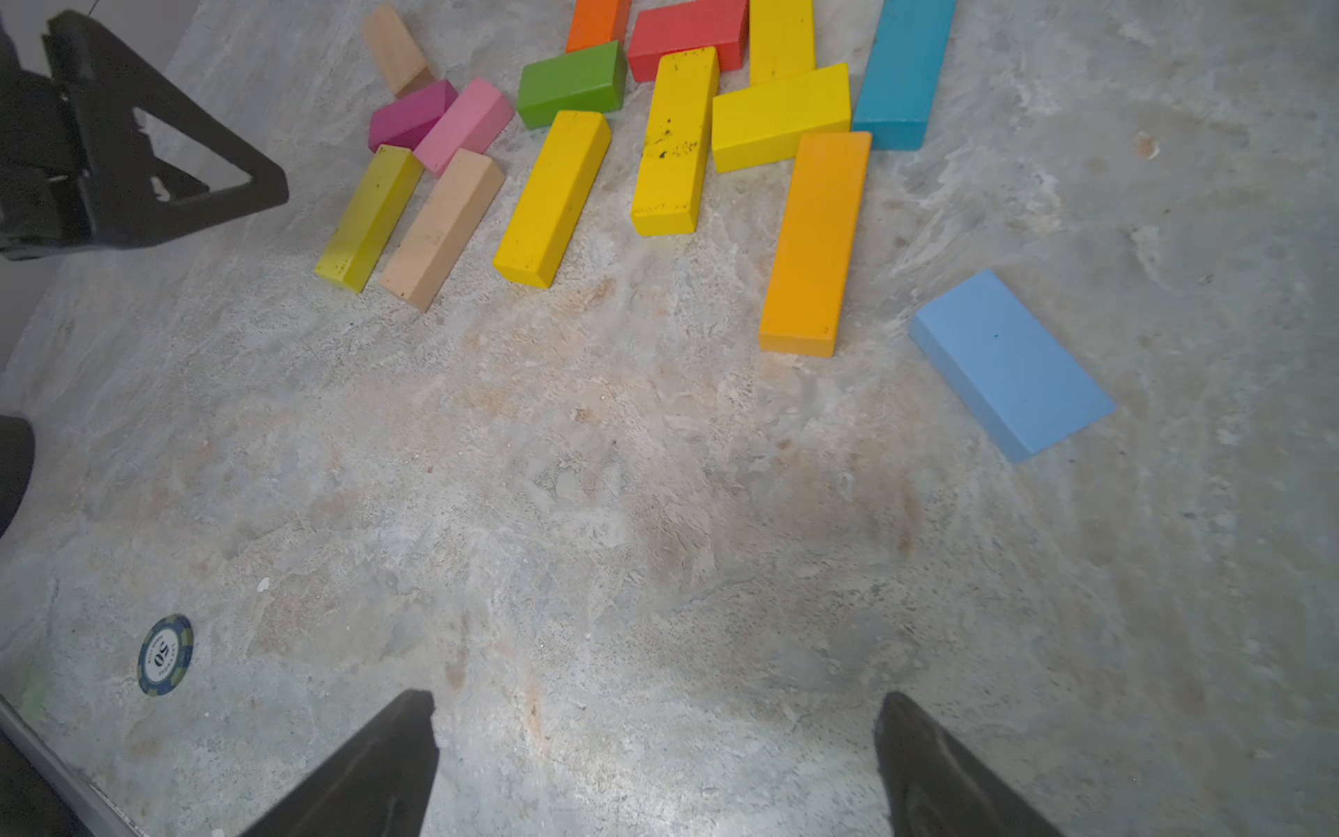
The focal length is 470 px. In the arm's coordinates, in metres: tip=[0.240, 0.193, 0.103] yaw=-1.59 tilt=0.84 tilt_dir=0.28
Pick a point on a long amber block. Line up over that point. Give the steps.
Long amber block: at (814, 242)
Spot straight below the gripper: (729, 664)
Offset right in the picture ~ 0.047 m
Offset up in the picture ~ 0.153 m
Picture right, in the arm's axes = (cos(yaw), sin(yaw)) = (cos(-1.59), sin(-1.59)) = (-0.019, -1.000)
Picture up, in the arm's axes = (-sin(yaw), cos(yaw)) = (1.000, -0.019)
Move = offset right * picture right + offset up * picture up = 0.047 * (-0.019, -1.000) + 0.153 * (1.000, -0.019) = (0.152, -0.050) m
Goal = tip + move = (0.240, 0.193) + (0.152, -0.050) = (0.392, 0.143) m
Length of the move = sqrt(0.152**2 + (-0.050)**2) = 0.160 m
Lined up before moving (within 0.02 m)? 0.160 >= 0.02, so no
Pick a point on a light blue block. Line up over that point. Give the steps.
Light blue block: at (1009, 364)
Spot straight below the gripper: (729, 664)
Offset right in the picture ~ 0.104 m
Offset up in the picture ~ 0.093 m
Picture right, in the arm's axes = (cos(yaw), sin(yaw)) = (cos(-1.59), sin(-1.59)) = (-0.019, -1.000)
Picture up, in the arm's axes = (-sin(yaw), cos(yaw)) = (1.000, -0.019)
Move = offset right * picture right + offset up * picture up = 0.104 * (-0.019, -1.000) + 0.093 * (1.000, -0.019) = (0.091, -0.106) m
Goal = tip + move = (0.240, 0.193) + (0.091, -0.106) = (0.331, 0.087) m
Length of the move = sqrt(0.091**2 + (-0.106)**2) = 0.140 m
Lined up before moving (within 0.02 m)? 0.140 >= 0.02, so no
